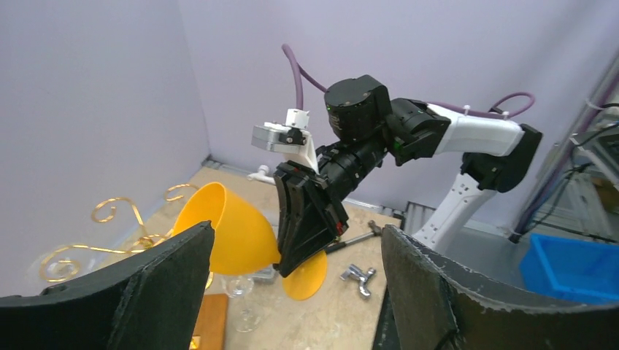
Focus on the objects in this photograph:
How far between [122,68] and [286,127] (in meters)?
0.663

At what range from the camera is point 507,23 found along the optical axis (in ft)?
2.068

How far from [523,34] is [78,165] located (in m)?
1.010

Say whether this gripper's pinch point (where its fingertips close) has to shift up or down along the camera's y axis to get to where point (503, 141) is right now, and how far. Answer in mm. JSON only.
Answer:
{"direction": "up", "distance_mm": 81}

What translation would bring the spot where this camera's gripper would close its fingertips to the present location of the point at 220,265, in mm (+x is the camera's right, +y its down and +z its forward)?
(-79, 57, 140)

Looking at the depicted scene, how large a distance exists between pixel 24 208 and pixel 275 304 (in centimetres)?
56.1

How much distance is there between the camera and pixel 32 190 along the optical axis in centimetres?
64.0

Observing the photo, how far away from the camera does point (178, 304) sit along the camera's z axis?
106 millimetres

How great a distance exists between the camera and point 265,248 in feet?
1.059

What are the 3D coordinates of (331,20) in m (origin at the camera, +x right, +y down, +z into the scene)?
(0.040, -0.380, 0.755)

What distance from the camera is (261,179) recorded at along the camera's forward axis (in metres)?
1.071

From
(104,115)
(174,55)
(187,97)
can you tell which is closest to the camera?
(104,115)

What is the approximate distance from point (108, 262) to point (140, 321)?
900 mm

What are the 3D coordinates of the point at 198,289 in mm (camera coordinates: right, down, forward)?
(-46, 45, 125)

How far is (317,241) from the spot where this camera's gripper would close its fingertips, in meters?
0.242

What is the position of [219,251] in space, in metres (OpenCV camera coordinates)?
(-0.085, 0.066, 0.280)

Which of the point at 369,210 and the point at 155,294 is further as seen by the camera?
the point at 369,210

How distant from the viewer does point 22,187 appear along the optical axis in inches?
24.46

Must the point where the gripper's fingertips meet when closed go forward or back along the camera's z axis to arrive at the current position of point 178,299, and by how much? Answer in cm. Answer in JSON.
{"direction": "back", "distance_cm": 4.3}

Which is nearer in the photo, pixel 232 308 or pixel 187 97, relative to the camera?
pixel 232 308

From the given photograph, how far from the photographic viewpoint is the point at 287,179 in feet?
1.192

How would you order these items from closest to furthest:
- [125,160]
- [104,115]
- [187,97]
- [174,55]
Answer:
[104,115]
[125,160]
[174,55]
[187,97]

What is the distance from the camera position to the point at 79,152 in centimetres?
71.3

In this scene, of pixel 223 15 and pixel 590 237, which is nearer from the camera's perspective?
pixel 223 15

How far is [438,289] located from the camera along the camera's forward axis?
81 mm

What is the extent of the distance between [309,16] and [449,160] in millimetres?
527
